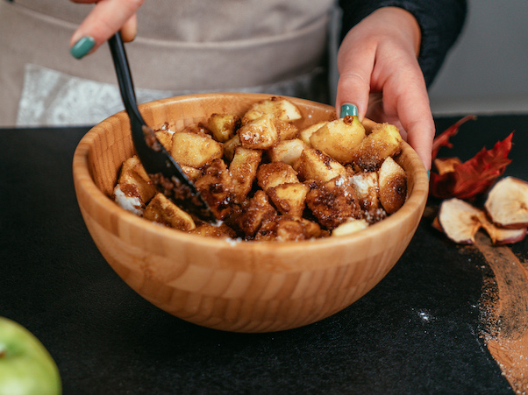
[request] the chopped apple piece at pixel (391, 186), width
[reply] 0.8 in
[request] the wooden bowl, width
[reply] 8.1 in
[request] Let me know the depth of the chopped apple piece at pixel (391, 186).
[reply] 21.6 in
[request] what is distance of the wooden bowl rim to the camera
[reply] 16.9 in
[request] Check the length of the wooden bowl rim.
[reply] 9.2 in
